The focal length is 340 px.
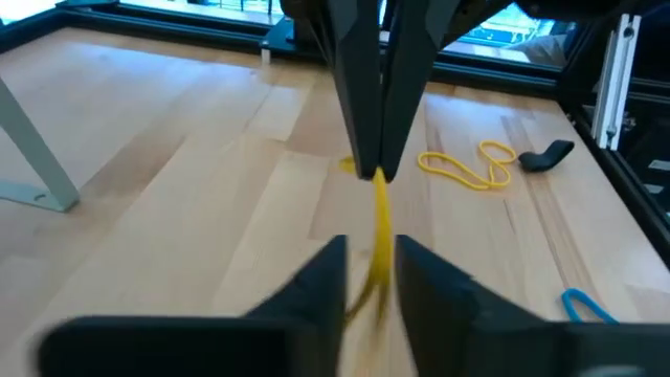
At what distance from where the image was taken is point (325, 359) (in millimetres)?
60

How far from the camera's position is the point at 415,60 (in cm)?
9.1

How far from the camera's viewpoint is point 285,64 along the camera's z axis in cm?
46.5

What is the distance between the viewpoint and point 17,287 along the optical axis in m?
0.205

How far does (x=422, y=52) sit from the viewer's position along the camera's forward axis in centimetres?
9.1

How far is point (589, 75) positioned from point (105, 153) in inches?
21.69

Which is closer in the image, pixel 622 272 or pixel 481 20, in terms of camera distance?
pixel 481 20

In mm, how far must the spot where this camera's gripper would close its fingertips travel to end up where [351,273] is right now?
130

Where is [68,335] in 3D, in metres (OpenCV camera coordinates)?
(-0.028, 0.015, 0.035)

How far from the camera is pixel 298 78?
440 mm

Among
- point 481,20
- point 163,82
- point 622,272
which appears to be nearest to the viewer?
point 481,20

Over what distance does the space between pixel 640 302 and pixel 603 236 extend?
61mm

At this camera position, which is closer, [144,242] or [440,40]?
[440,40]

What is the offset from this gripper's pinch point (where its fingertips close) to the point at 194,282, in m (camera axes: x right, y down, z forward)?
(-0.103, 0.040, 0.109)

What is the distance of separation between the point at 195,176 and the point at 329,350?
26.0 centimetres

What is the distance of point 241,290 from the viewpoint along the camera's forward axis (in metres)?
0.218

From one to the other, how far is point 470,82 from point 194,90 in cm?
35.8

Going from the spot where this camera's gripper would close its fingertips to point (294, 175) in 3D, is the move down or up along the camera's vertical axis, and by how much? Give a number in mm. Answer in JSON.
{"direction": "up", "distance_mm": 34}

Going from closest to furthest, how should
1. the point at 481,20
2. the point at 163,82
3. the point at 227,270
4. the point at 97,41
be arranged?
the point at 481,20, the point at 227,270, the point at 163,82, the point at 97,41

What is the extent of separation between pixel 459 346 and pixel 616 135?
0.442 metres

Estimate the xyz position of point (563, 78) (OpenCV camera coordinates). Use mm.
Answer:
(300, -151, 445)

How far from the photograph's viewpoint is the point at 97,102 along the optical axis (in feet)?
1.181

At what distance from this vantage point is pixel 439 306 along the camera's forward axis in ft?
0.228

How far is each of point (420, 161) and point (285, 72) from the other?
0.759ft

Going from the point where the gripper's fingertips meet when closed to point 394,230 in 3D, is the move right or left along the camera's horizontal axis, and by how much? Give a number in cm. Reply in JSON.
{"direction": "right", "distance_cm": 3.4}

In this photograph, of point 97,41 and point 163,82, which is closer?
point 163,82

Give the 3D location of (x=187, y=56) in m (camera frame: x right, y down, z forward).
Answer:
(-0.205, -0.185, 0.459)
